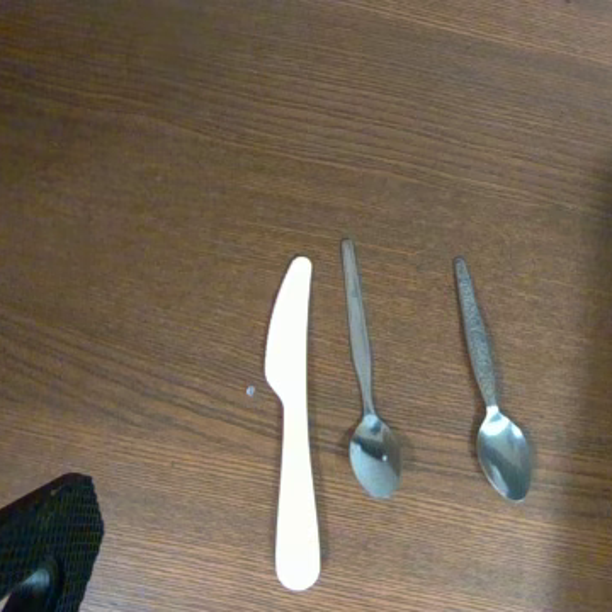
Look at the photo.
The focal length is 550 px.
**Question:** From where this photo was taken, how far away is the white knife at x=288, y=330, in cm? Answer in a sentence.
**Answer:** The camera is separated from the white knife at x=288, y=330 by 31 cm.

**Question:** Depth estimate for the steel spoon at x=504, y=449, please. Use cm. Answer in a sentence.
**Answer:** Relative to the camera, the steel spoon at x=504, y=449 sits at a depth of 30 cm.

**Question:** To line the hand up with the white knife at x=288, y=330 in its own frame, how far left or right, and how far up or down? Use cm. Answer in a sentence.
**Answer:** To center the white knife at x=288, y=330 on the tool axis, the gripper moves 4 cm left and 7 cm down.

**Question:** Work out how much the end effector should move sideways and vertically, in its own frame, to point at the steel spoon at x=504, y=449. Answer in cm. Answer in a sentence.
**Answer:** The sideways and vertical offset from the gripper's axis to the steel spoon at x=504, y=449 is 8 cm right and 13 cm down.

